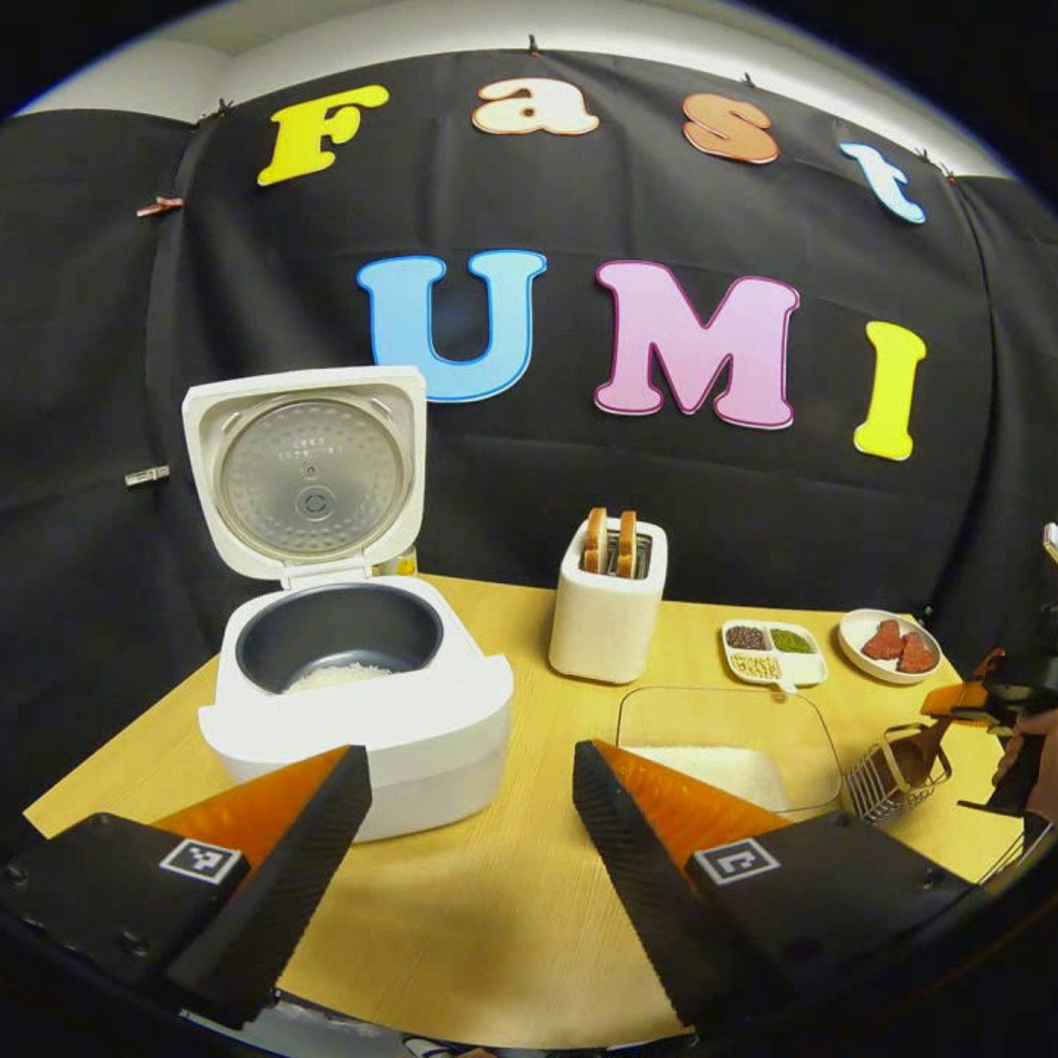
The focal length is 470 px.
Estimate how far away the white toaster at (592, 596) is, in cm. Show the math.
Actual size ≈ 12.0 cm
Edges: (557, 591), (658, 607)
Size in the image = √((658 - 557)² + (607 - 591)²) = 102 px
Distance from the camera = focal length × actual size / size in the image = 470 × 12.0 / 102 = 55.3 cm
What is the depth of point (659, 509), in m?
0.767
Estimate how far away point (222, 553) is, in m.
0.458
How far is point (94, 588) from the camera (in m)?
0.731
